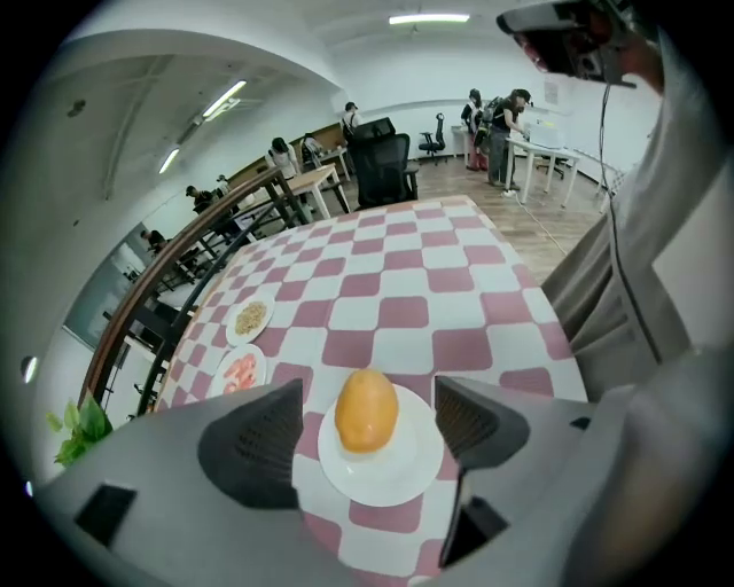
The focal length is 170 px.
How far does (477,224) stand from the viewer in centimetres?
39.5

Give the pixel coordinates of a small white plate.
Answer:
(387, 474)

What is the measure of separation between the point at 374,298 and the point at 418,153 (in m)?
5.141

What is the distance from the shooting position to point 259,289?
451 mm

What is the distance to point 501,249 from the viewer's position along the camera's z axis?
1.060 ft

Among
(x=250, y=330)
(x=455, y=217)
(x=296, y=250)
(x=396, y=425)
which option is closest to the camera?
(x=396, y=425)

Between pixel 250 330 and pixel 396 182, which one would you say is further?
pixel 396 182

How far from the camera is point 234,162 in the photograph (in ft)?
11.446

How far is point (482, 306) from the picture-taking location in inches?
10.18

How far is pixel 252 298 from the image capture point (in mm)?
415

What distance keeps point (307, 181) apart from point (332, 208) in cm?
162.1

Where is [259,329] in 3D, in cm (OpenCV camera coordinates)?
(-23.6, 7.5, 33.9)

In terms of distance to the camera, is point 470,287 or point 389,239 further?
point 389,239

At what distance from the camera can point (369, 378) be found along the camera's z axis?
0.623 ft

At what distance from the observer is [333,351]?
0.278 m

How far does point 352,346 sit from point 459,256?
0.286 m

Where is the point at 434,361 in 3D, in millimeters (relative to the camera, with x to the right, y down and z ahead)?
(94, 94, 228)

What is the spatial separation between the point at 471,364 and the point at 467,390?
0.611ft
